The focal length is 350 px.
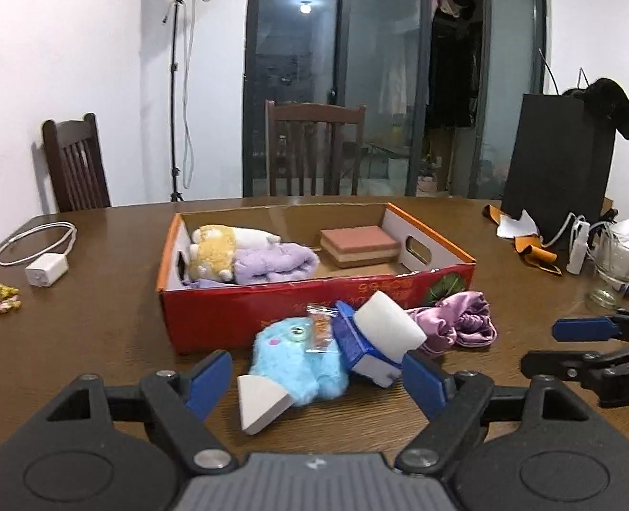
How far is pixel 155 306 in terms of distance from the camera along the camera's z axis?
39.0 cm

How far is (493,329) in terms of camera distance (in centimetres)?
34.5

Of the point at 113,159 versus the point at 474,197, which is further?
the point at 474,197

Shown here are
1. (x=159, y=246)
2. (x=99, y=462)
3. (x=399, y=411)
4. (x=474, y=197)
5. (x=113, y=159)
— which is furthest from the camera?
(x=474, y=197)

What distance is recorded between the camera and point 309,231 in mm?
543

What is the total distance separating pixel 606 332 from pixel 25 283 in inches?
27.35

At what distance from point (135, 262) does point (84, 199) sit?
63.4 centimetres

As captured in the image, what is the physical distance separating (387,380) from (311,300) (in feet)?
0.325

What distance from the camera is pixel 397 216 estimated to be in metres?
0.527

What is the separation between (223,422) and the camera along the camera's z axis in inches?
9.86

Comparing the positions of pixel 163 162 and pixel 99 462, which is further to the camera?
pixel 163 162

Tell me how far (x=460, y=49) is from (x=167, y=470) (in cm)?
354.4

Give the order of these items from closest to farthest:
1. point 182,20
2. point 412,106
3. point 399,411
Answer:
point 399,411 < point 182,20 < point 412,106

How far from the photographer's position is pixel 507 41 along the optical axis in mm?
2083

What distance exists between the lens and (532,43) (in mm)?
2122

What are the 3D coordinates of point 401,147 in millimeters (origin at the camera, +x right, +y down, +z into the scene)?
(613, -765, 2390)

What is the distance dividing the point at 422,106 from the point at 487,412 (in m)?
2.482

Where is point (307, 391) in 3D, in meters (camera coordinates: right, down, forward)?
(-0.005, 0.104, 0.260)

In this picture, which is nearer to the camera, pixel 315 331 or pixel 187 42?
pixel 315 331

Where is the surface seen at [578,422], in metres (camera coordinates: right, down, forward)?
(0.060, 0.037, 0.057)

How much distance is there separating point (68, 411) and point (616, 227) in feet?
2.483

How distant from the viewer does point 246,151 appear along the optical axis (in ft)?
6.832

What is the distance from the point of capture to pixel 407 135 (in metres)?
2.350
